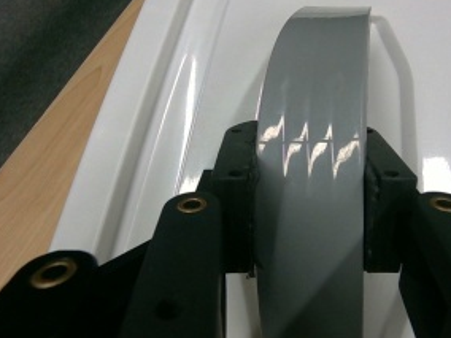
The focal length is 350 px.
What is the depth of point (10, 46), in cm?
124.0
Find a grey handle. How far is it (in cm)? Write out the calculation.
Location: (313, 169)
Opposite edges: (260, 177), (361, 179)
Apparent span = √((361 − 260)² + (179 − 177)²) = 101 px
Physical span ≈ 2.6 cm
Depth = focal length × physical span ÷ apparent span = 350 × 2.6 ÷ 101 = 9.0 cm
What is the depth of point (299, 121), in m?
0.094
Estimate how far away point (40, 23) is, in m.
1.278
